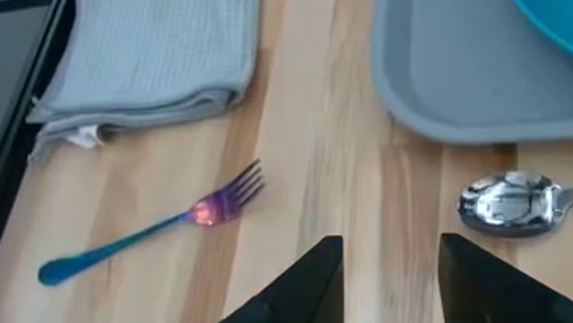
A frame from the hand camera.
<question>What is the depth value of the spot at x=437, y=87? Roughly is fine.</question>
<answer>12 in.</answer>
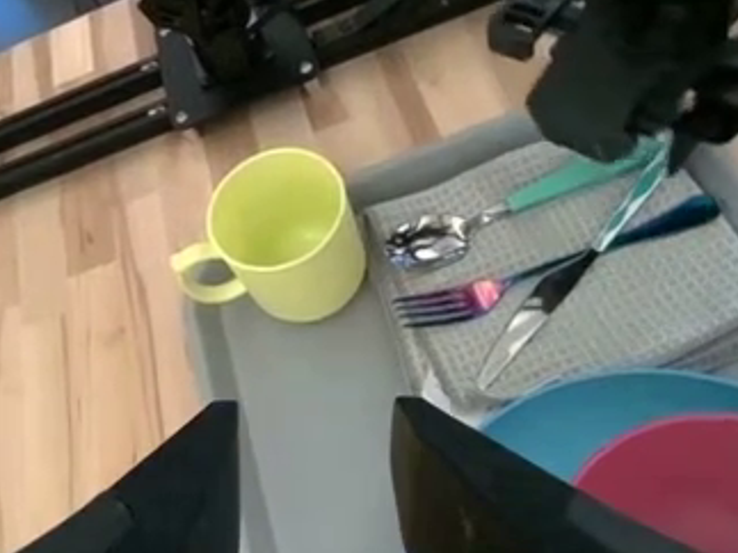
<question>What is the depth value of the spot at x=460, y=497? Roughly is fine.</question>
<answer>3 in.</answer>
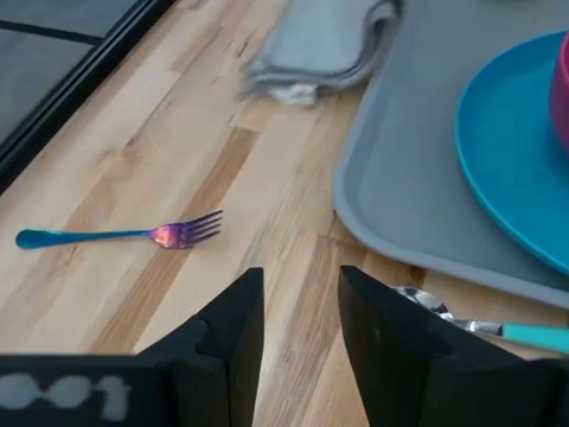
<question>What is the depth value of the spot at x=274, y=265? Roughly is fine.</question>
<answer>12 in.</answer>
